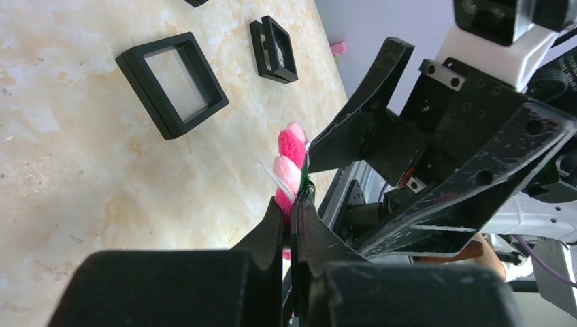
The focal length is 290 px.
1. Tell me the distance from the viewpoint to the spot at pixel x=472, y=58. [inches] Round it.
7
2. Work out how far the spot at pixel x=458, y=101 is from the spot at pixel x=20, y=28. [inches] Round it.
10
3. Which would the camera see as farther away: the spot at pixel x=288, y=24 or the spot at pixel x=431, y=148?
spot at pixel x=288, y=24
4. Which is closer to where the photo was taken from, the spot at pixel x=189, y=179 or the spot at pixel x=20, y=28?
spot at pixel x=20, y=28
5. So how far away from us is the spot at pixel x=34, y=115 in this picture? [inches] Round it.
6
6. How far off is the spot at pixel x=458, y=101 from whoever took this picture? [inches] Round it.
7
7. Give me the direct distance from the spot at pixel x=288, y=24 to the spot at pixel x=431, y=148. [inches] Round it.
14
